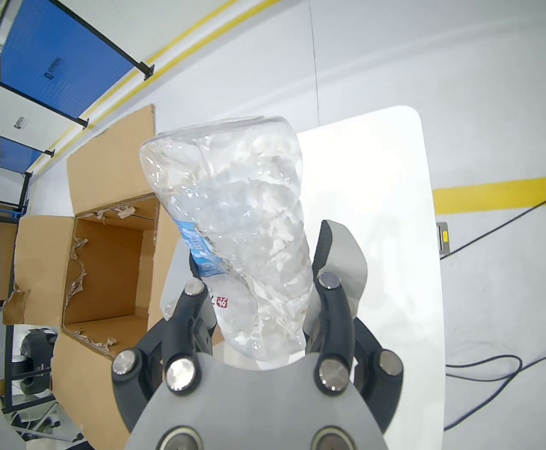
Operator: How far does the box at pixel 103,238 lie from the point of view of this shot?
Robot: approx. 18.5 inches
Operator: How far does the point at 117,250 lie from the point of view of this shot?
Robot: approx. 19.5 inches
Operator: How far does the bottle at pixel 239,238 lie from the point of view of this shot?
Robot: approx. 3.7 inches
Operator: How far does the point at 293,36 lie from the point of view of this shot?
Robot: approx. 47.5 inches
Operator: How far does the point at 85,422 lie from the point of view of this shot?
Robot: approx. 10.4 inches
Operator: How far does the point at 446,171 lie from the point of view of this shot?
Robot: approx. 30.0 inches
